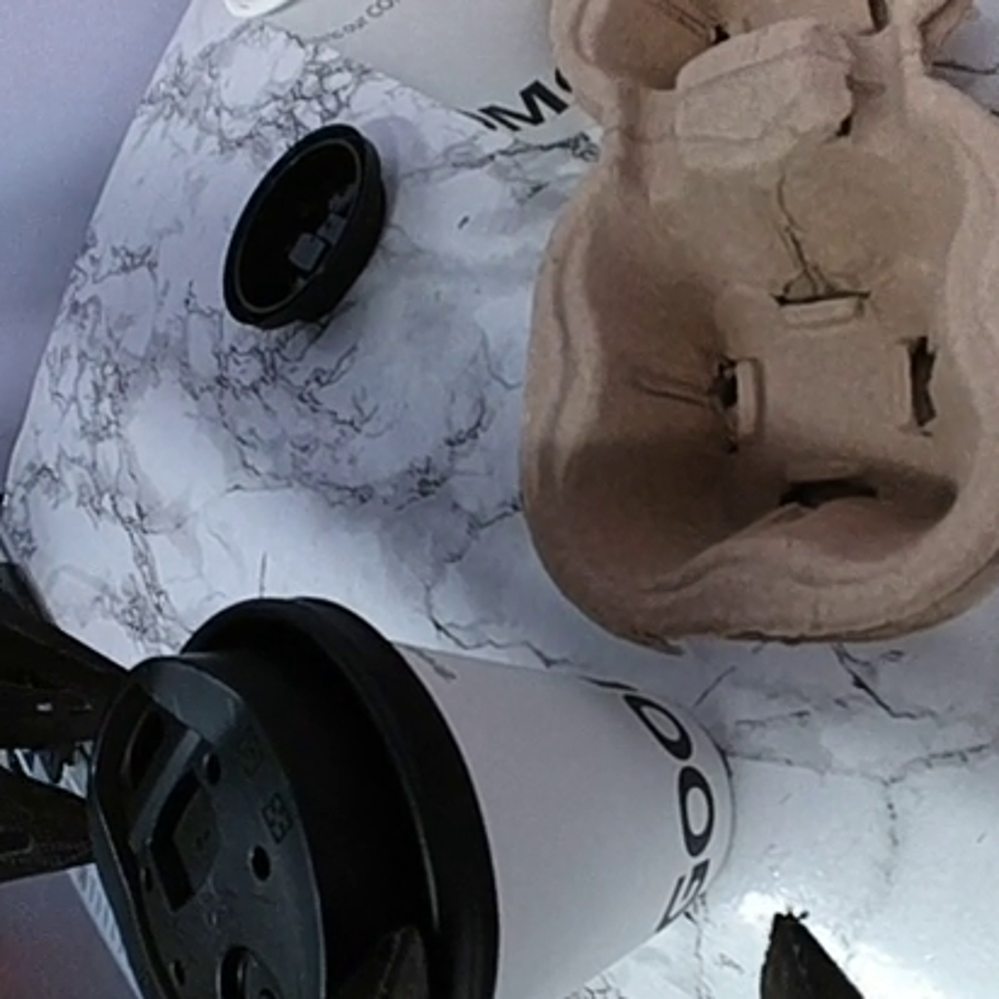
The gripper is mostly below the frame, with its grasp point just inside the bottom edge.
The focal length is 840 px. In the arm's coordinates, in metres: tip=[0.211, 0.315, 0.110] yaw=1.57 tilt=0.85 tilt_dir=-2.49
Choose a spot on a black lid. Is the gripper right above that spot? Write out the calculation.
Black lid: at (309, 226)
Spot straight below the gripper: (845, 842)
Gap right in the image ≈ -0.204 m
Gap up in the image ≈ 0.230 m
Image right, in the arm's axes = (cos(yaw), sin(yaw)) = (cos(1.57), sin(1.57)) = (0.001, 1.000)
Image up, in the arm's axes = (-sin(yaw), cos(yaw)) = (-1.000, 0.001)
Move = gap right × image right + gap up × image up = -0.204 × (0.001, 1.000) + 0.230 × (-1.000, 0.001) = (-0.230, -0.204) m
Goal = tip + move = (0.211, 0.315) + (-0.230, -0.204) = (-0.019, 0.111) m
Distance to move = √((-0.230)² + (-0.204)²) = 0.307 m
Lined up (within 0.02 m)? 0.307 ≥ 0.02, so no
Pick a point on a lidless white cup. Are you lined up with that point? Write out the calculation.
Lidless white cup: at (454, 32)
Spot straight below the gripper: (845, 842)
Gap right in the image ≈ -0.062 m
Gap up in the image ≈ 0.204 m
Image right, in the arm's axes = (cos(yaw), sin(yaw)) = (cos(1.57), sin(1.57)) = (0.001, 1.000)
Image up, in the arm's axes = (-sin(yaw), cos(yaw)) = (-1.000, 0.001)
Move = gap right × image right + gap up × image up = -0.062 × (0.001, 1.000) + 0.204 × (-1.000, 0.001) = (-0.204, -0.062) m
Goal = tip + move = (0.211, 0.315) + (-0.204, -0.062) = (0.007, 0.253) m
Distance to move = √((-0.204)² + (-0.062)²) = 0.213 m
Lined up (within 0.02 m)? 0.213 ≥ 0.02, so no
